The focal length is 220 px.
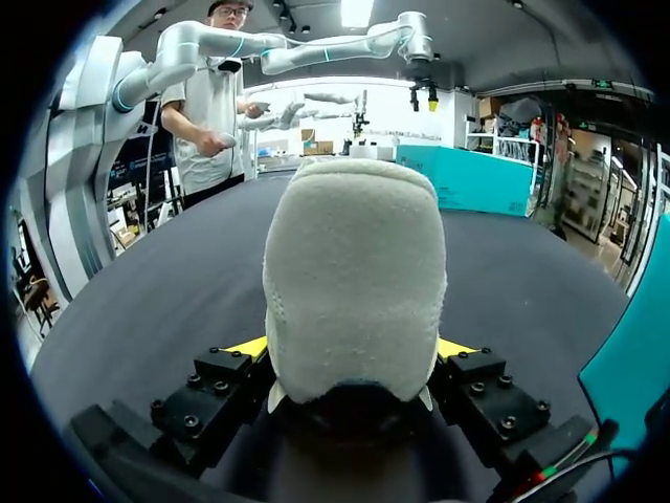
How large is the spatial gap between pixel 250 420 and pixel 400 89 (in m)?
5.248

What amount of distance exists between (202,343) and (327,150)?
4640 millimetres

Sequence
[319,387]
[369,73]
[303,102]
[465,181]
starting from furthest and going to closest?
1. [369,73]
2. [303,102]
3. [465,181]
4. [319,387]

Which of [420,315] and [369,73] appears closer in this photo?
[420,315]

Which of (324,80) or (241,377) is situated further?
(324,80)

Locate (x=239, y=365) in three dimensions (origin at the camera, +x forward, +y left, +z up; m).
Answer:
(0.065, 0.040, -0.039)

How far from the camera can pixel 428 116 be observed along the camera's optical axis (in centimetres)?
385.0

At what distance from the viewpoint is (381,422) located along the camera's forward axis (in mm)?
54

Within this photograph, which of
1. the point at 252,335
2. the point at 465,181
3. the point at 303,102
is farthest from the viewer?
the point at 303,102

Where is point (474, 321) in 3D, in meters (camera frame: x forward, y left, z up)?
(0.160, -0.104, -0.054)

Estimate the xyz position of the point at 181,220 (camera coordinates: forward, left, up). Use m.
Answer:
(0.411, 0.412, 0.090)

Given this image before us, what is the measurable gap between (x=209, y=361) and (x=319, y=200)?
0.227 feet

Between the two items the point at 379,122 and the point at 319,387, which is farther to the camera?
the point at 379,122

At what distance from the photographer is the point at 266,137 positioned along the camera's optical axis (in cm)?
410.0

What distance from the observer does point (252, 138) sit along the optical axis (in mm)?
1825

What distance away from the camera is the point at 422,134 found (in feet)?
11.904

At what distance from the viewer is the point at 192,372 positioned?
108 millimetres

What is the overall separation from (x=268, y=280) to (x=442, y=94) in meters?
5.511

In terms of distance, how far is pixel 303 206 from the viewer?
0.199 ft

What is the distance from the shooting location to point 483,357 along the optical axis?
0.068m

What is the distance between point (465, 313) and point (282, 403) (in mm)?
164

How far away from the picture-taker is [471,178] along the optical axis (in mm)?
414

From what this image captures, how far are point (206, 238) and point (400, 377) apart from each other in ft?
1.192
